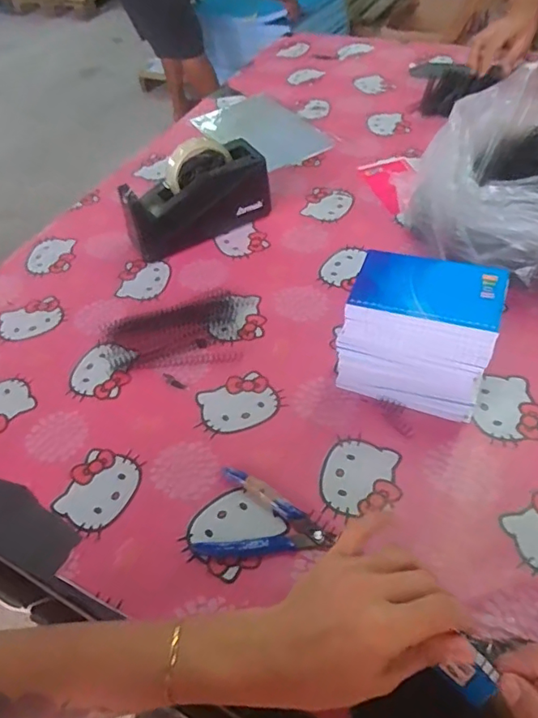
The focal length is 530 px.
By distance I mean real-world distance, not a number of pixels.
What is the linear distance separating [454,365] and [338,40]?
107.6cm

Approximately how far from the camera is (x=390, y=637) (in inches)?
11.84

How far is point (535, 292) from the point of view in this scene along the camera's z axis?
0.61 metres

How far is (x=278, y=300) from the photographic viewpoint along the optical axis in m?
0.67

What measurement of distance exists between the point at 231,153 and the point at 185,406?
15.09 inches

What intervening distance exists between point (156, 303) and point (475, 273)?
15.44 inches

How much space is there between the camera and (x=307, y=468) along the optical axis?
0.51 m

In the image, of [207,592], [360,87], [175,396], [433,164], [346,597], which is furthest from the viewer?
[360,87]

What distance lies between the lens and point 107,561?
467 mm

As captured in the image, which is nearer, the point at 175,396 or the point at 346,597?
the point at 346,597

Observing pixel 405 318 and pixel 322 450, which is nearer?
pixel 405 318

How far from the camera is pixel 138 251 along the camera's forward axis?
74.2 centimetres

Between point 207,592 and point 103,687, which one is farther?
point 207,592

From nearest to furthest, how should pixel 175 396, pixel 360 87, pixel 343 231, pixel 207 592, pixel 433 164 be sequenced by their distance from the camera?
pixel 207 592 < pixel 175 396 < pixel 433 164 < pixel 343 231 < pixel 360 87

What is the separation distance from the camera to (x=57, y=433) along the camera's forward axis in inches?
22.14

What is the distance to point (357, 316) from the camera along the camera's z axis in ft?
1.57

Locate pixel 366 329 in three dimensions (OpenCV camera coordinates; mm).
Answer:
(90, -27, 485)

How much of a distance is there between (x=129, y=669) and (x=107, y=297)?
1.616ft

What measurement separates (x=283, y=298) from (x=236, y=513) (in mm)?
290

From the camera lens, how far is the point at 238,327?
637 millimetres

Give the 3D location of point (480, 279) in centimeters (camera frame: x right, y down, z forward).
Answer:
(19.3, -7.3, 48.1)

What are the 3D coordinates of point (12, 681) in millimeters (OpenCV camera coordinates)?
(-153, 193, 314)

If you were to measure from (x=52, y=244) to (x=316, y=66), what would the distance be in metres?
0.73
